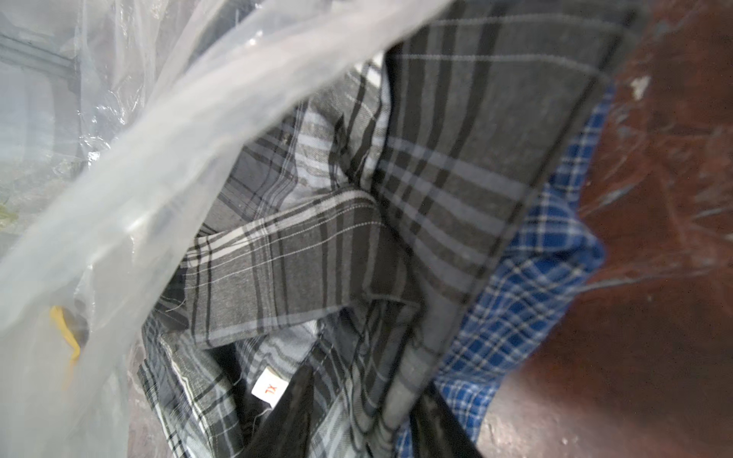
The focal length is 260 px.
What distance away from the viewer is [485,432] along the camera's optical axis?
0.363 ft

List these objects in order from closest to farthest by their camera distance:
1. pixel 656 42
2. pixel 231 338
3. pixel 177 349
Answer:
pixel 656 42
pixel 231 338
pixel 177 349

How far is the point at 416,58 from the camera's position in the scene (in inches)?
3.38

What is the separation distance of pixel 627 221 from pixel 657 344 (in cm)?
3.8

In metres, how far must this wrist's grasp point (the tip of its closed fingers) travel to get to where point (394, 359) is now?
0.015

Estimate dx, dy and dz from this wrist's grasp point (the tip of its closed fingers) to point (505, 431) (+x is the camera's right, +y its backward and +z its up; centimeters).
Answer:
(6.0, -1.1, -2.8)

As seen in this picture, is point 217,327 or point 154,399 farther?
point 154,399

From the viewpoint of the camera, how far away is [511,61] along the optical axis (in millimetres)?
69

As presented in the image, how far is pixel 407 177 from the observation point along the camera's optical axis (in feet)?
0.313

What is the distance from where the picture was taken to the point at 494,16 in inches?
2.73

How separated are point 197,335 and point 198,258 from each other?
0.128 feet

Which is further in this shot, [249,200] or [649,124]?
[249,200]

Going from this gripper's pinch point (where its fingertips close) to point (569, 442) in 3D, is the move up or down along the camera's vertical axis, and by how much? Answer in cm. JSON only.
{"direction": "down", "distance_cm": 2.3}

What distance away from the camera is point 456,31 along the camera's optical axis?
7.5 centimetres

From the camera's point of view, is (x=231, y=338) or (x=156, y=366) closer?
(x=231, y=338)

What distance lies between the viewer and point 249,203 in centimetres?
14.6

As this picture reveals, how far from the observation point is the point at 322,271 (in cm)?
10.8

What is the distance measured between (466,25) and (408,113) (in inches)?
1.09

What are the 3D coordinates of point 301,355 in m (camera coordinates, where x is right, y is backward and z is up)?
(-0.031, -0.135, -0.062)

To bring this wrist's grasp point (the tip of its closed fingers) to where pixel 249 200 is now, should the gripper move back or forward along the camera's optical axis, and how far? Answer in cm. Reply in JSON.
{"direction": "forward", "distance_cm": 5.1}

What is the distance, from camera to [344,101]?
0.109 meters

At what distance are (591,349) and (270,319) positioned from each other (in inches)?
5.02

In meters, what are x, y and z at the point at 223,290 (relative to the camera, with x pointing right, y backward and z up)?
(-0.071, -0.134, -0.030)

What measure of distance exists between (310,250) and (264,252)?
0.092 feet

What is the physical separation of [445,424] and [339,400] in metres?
0.066

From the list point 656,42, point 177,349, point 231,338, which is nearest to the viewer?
point 656,42

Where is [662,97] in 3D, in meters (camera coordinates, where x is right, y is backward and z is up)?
(0.096, -0.081, 0.039)
